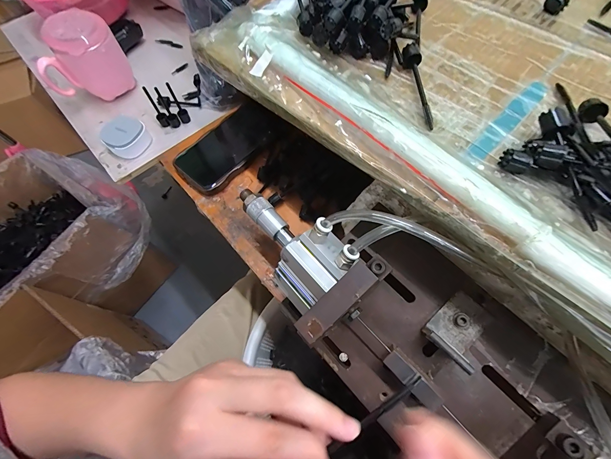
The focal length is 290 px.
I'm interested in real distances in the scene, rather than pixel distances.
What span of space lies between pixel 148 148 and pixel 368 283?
14.71 inches

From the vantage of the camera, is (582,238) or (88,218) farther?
(88,218)

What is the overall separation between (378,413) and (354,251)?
0.107 metres

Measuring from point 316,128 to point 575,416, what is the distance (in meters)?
0.301

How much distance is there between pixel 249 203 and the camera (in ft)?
0.931

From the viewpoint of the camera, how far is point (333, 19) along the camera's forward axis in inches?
9.48

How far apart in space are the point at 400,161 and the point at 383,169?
0.013 metres

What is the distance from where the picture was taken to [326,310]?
213mm

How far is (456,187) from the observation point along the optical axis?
0.190 meters

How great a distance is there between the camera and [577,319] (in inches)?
6.75

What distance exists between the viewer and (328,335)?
27.6 cm

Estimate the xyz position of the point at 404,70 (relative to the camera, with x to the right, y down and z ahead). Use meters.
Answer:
(0.089, -0.143, 0.258)

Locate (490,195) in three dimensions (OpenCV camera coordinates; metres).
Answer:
(0.117, -0.022, 0.181)

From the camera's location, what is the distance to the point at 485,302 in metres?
0.250

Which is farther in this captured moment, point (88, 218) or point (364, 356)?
point (88, 218)

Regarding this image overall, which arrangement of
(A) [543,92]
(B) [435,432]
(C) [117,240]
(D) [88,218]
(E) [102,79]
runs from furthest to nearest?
(C) [117,240] > (D) [88,218] > (E) [102,79] > (A) [543,92] > (B) [435,432]

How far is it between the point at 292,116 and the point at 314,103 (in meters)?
0.021

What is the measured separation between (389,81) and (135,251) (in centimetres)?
76.9

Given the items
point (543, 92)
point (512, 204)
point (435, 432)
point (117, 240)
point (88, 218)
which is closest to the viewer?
point (435, 432)

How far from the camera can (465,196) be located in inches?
7.40

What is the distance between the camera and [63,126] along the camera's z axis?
1.218m

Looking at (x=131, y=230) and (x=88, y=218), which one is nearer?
(x=88, y=218)

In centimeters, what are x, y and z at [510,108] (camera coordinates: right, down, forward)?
(16.9, -10.0, 23.6)
